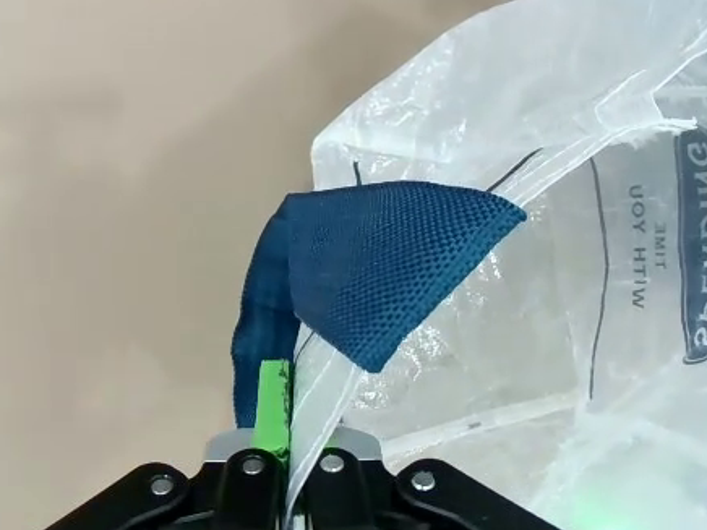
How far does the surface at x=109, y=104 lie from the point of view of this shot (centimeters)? 32.6 centimeters.
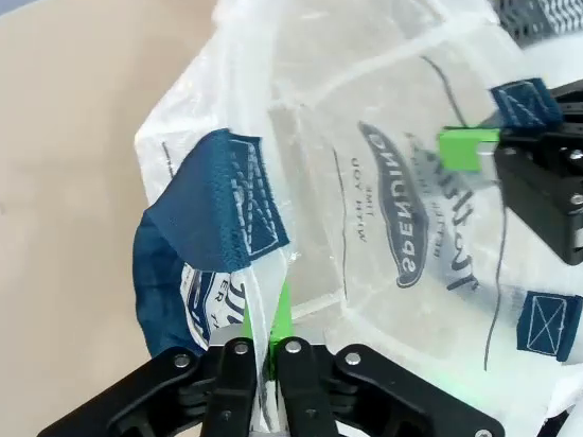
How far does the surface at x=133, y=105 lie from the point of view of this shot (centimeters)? 34.4 centimeters.
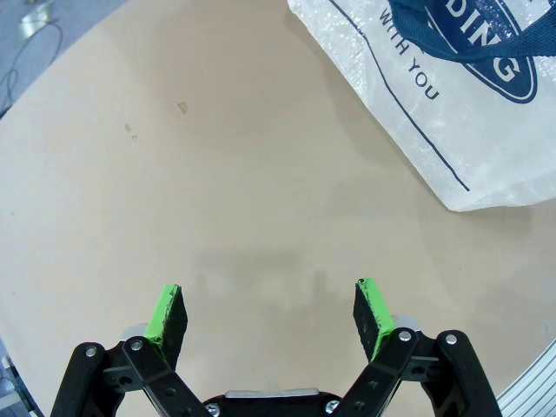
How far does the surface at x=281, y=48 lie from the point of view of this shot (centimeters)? 27.1 centimeters.
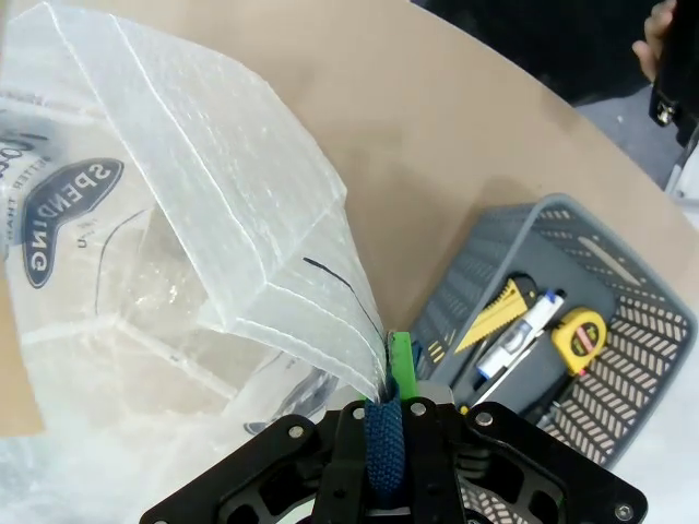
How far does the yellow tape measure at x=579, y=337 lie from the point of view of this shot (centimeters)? 35.3 centimeters.
